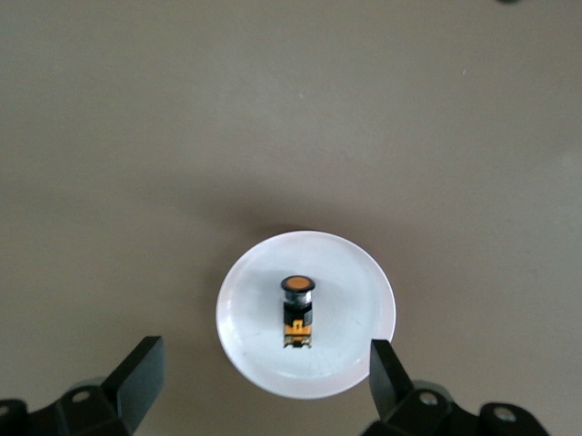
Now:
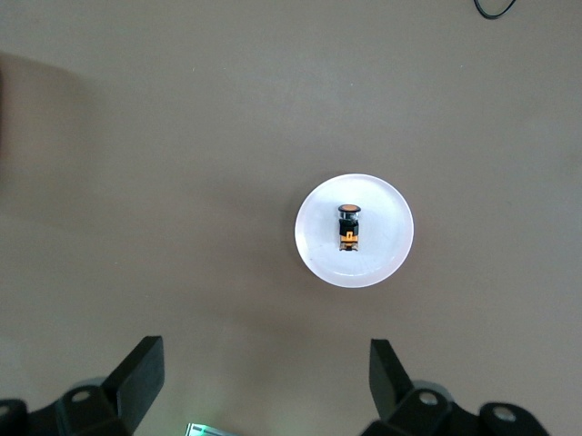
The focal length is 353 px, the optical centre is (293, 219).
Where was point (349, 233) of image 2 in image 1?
[297, 323]
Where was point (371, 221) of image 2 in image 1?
[333, 298]
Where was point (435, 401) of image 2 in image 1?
on the gripper
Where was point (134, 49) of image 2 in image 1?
out of view
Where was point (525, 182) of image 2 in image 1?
[557, 242]
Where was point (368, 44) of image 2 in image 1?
[326, 36]
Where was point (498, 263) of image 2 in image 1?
[519, 359]
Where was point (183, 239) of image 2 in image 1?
[53, 321]
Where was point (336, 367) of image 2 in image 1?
out of view
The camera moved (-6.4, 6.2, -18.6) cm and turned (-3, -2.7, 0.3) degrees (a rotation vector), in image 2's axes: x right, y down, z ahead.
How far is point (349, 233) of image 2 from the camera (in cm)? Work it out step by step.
In image 1: (297, 323)
Lens distortion: small
Without the rotation = (297, 323) rotated by (3, 2.7, -0.3) degrees = (314, 303)
Disparity in y = 303 - 233 = 70 px
Pixels from centre = 303 - 219 = 84 px
Depth = (focal length × move down - pixels from centre × move ahead) / disparity = (353 × 6.2 - 84 × (-18.6)) / 70 = (2188.6 - (-1562.4)) / 70 = 3751 / 70 = 53.6 cm
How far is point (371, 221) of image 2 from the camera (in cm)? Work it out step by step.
In image 1: (333, 298)
Lens distortion: small
Without the rotation = (333, 298) rotated by (3, 2.7, -0.3) degrees = (350, 279)
Disparity in y = 279 - 221 = 58 px
Pixels from centre = 279 - 219 = 60 px
Depth = (focal length × move down - pixels from centre × move ahead) / disparity = (353 × 6.2 - 60 × (-18.6)) / 58 = (2188.6 - (-1116)) / 58 = 3304.6 / 58 = 57.0 cm
